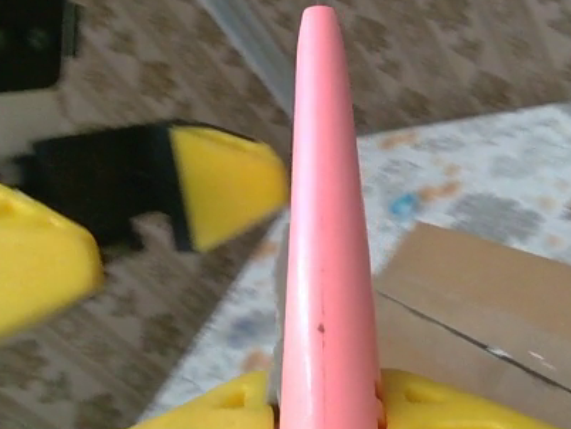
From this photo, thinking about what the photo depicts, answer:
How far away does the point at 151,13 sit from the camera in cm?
86.4

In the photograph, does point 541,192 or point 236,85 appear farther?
point 236,85

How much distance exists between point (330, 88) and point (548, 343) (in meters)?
0.250

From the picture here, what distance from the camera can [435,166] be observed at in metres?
0.764

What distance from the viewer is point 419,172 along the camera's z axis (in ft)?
2.550

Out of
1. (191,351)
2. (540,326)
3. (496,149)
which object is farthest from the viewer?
(191,351)

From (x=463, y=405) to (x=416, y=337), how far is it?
11.27 inches

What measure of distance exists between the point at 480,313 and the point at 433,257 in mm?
66

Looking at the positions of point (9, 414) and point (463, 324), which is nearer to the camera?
point (463, 324)

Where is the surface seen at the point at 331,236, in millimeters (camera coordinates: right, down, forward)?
(7, 3, 83)

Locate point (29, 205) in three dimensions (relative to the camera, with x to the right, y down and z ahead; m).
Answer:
(-0.070, -0.003, 0.156)

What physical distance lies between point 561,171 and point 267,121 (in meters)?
0.539

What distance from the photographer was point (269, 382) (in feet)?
0.280

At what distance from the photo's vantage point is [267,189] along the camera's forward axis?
0.233 meters

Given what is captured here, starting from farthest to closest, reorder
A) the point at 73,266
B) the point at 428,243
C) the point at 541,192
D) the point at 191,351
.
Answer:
the point at 191,351
the point at 541,192
the point at 428,243
the point at 73,266

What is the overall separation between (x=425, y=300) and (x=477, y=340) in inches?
2.10

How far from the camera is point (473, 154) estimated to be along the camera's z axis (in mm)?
727

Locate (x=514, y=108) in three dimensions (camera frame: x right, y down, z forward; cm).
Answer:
(33.0, -15.2, 77.0)

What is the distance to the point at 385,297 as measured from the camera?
0.394 m

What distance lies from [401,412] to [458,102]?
814 mm

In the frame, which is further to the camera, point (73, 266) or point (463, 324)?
point (463, 324)

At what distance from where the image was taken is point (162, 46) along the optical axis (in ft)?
2.874

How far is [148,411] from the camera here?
86.8 cm
